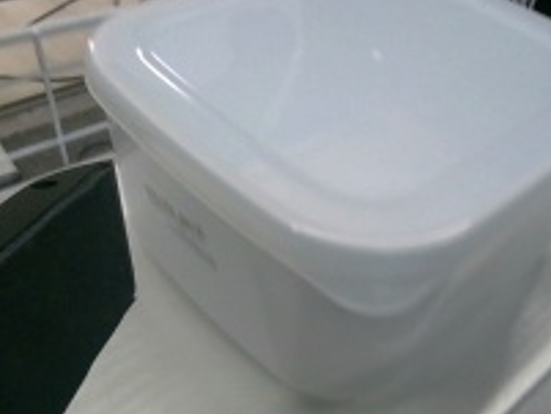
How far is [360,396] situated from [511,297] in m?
0.061

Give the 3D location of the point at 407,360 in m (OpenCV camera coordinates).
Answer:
(0.034, 0.039, 0.149)

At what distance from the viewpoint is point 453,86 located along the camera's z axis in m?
0.156

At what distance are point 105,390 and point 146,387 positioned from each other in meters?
0.010

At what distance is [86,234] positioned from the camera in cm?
8.7

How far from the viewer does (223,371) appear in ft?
0.521

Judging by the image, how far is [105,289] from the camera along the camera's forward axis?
0.092 m

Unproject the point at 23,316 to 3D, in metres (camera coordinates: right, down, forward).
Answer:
(-0.028, 0.013, 0.072)

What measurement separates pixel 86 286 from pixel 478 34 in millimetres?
137

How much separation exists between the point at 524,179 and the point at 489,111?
28mm

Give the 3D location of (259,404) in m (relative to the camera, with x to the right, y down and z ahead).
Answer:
(-0.004, 0.050, 0.151)

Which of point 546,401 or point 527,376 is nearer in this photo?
point 527,376

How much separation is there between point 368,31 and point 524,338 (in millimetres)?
101

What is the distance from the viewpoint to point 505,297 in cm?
17.6

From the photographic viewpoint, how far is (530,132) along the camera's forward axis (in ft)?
0.461

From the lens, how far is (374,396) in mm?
151

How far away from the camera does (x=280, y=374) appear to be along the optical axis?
6.06 inches

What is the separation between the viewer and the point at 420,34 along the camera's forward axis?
0.173 metres

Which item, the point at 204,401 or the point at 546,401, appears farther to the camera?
the point at 546,401

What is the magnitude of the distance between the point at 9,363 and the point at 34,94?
5.874ft
